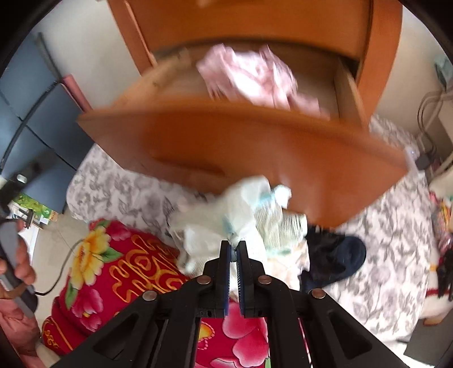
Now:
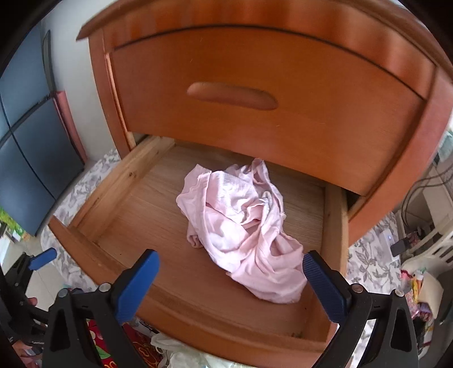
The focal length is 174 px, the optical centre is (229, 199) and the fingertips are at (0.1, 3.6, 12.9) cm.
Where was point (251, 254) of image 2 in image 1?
[270, 97]
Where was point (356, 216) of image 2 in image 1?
[360, 81]
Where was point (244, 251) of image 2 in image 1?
[262, 95]
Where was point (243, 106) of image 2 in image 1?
[243, 4]
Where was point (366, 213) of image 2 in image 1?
[369, 76]
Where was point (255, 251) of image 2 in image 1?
[273, 95]
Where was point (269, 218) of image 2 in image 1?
[280, 76]
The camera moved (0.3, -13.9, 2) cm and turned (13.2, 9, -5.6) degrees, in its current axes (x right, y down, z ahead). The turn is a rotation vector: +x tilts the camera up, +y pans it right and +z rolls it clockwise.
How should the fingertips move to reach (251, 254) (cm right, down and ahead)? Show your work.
In image 1: (270, 97)
Lens distortion: too large to triangulate
Depth by eye ≈ 19.3 cm
Right of the camera ≈ 2.6 cm
Down from the camera ≈ 6.5 cm
From the fingertips = (right, down, depth) - fingertips = (2.6, 6.5, 19.3) - (0.1, 3.6, 12.9) = (2.5, 2.9, 6.4) cm
Between the fingers? no
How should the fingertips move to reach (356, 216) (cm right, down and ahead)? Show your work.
In image 1: (360, 81)
Lens distortion: too large to triangulate
Depth by eye ≈ 19.5 cm
Right of the camera ≈ 17.6 cm
Down from the camera ≈ 2.5 cm
From the fingertips = (right, down, depth) - fingertips = (17.6, 2.5, 19.5) - (0.1, 3.6, 12.9) = (17.5, -1.1, 6.6) cm
Between the fingers? no
